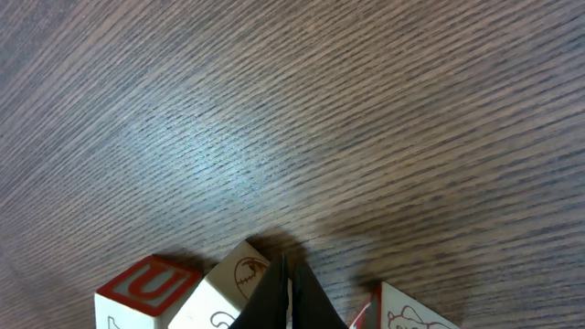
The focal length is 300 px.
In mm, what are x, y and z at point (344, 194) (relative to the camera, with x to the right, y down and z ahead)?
(19, 11, 103)

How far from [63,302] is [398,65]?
21.2 centimetres

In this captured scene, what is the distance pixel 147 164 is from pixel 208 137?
3.4 centimetres

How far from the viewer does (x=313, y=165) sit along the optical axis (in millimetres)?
104

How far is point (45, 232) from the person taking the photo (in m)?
0.160

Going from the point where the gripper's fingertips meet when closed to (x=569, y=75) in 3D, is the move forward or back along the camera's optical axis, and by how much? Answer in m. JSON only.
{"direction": "back", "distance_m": 0.018}

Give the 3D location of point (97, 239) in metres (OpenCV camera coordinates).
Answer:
(-0.097, 0.038, 0.148)

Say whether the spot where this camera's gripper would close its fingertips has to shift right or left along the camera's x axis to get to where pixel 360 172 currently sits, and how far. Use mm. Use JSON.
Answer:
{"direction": "right", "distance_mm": 24}

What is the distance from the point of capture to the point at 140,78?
11.9 cm

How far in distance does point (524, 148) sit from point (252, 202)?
8.9 cm

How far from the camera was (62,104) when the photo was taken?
0.136 m

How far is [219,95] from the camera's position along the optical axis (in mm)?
110

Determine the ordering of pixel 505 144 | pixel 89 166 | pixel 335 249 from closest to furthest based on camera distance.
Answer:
pixel 505 144 → pixel 335 249 → pixel 89 166

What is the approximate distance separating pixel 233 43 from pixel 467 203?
0.093 m

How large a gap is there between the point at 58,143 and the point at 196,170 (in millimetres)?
79

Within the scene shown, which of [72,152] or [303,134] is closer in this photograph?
[303,134]

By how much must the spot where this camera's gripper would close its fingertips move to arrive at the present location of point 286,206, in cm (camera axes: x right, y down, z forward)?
(-0.1, -1.9, 1.6)

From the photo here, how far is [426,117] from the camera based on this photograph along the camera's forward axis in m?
0.090

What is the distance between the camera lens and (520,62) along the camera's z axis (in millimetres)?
79

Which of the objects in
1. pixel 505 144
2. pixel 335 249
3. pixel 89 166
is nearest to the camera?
pixel 505 144

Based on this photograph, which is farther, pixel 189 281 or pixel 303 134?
pixel 189 281

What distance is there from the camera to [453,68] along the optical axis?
0.278 feet

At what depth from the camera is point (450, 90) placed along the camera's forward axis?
8.6 centimetres

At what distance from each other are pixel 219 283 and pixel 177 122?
64 millimetres

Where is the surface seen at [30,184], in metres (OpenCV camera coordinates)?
(-0.137, 0.011, 0.155)

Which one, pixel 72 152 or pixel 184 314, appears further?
pixel 72 152

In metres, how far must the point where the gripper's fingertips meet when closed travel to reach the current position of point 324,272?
0.022
